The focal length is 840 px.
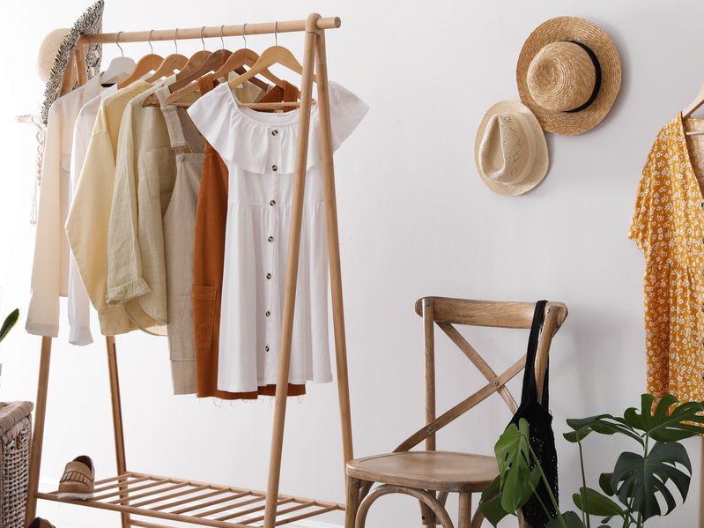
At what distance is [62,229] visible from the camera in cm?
249

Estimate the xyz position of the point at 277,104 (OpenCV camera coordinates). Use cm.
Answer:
(-20, -44, 230)

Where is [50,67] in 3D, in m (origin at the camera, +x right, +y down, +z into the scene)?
(-0.91, -0.59, 2.56)

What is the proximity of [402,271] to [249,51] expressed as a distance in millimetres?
895

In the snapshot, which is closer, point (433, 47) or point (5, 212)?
point (433, 47)

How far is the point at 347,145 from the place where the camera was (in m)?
2.92

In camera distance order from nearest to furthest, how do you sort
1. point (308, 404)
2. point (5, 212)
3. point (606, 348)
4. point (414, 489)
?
point (414, 489)
point (606, 348)
point (308, 404)
point (5, 212)

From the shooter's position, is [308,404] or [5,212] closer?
[308,404]

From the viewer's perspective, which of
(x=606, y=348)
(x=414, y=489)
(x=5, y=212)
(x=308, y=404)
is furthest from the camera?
(x=5, y=212)

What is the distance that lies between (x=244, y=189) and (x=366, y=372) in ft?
2.99

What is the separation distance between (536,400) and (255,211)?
88 cm

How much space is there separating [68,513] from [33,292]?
1609mm

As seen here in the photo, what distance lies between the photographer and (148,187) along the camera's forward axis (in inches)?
91.1

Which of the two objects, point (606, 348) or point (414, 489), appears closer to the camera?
point (414, 489)

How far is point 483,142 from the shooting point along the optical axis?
2.47 m

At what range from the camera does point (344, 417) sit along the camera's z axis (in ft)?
7.57

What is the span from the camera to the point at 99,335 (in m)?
3.51

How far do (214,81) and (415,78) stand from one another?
710mm

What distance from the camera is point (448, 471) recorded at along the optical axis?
2.09 meters

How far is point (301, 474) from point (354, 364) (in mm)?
461

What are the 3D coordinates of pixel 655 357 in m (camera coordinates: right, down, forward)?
(0.80, 0.25, 2.21)

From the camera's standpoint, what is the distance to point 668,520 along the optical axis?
234 cm

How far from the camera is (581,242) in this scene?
248 cm
